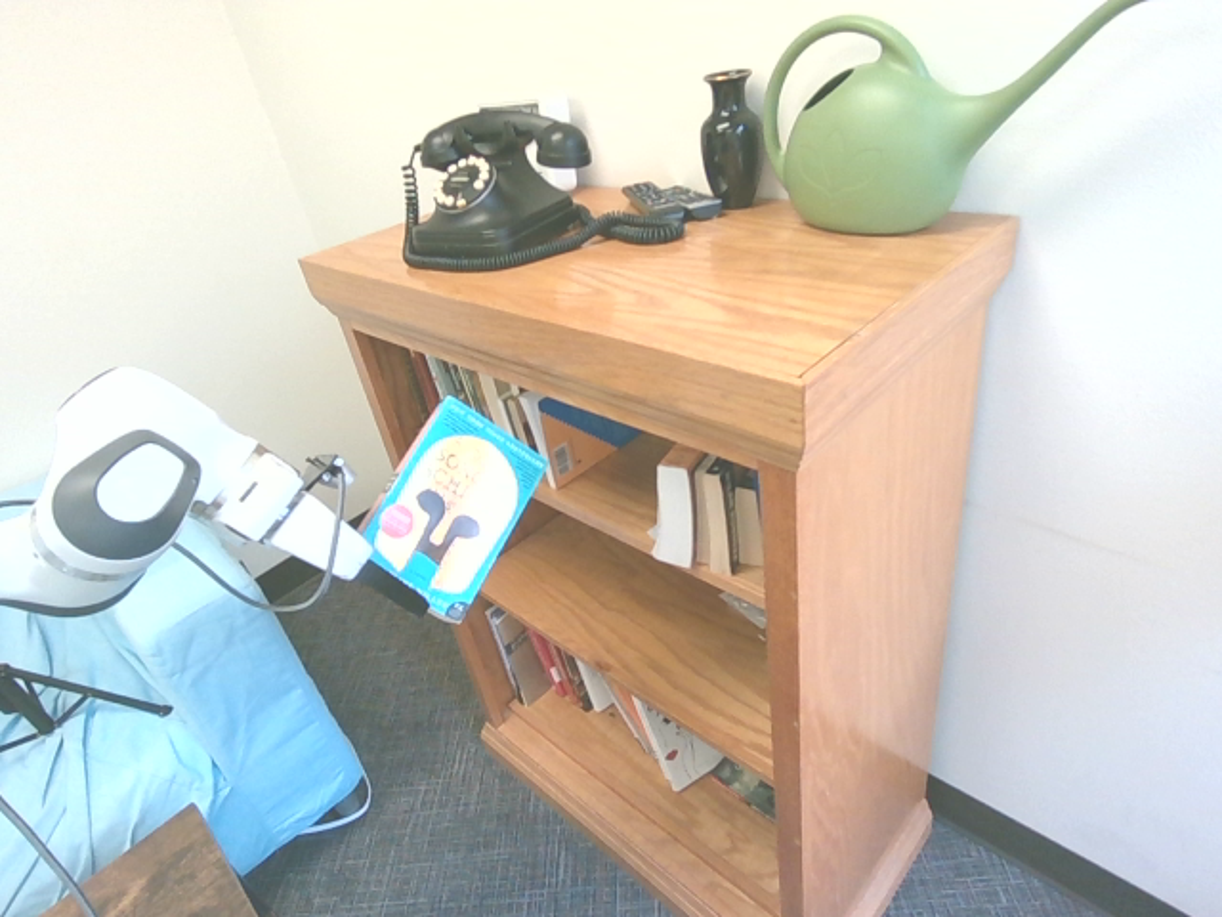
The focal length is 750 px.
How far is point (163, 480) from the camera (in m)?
0.586
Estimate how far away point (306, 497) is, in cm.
63.4
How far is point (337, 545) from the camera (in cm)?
63.5
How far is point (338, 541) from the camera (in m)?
0.636
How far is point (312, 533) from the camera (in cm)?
62.7
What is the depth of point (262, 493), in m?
0.626
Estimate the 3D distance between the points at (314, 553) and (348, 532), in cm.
3.2
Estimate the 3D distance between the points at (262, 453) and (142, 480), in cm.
10.9
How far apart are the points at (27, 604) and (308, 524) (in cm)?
23.7
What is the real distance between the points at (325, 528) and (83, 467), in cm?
17.8
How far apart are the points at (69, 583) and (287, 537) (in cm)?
16.2
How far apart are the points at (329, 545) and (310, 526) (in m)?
0.022
